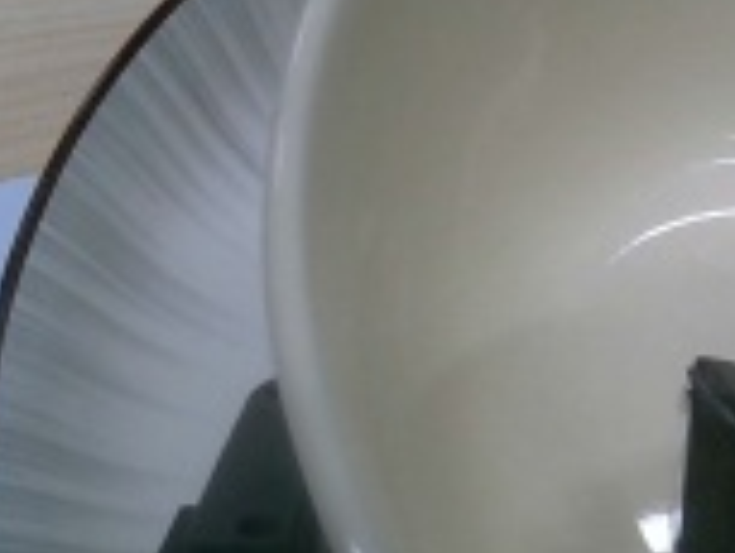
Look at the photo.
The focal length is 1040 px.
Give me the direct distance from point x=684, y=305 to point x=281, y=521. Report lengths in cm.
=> approximately 6.3 cm
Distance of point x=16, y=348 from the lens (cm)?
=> approximately 10.6 cm
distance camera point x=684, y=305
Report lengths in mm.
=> approximately 115 mm
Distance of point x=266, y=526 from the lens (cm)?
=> approximately 7.0 cm
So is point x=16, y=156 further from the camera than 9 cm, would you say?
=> yes
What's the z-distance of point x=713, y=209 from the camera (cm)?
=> approximately 11.6 cm
